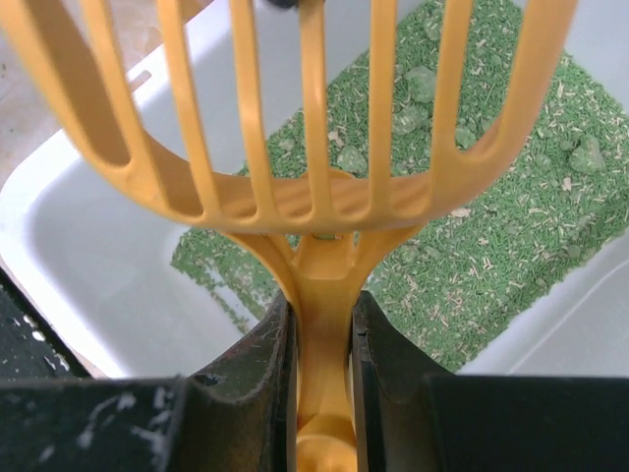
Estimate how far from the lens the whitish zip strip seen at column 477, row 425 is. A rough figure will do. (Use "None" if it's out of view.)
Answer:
None
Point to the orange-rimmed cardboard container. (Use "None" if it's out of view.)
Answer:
None
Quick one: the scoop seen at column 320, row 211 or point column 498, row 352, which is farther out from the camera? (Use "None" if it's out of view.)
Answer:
point column 498, row 352
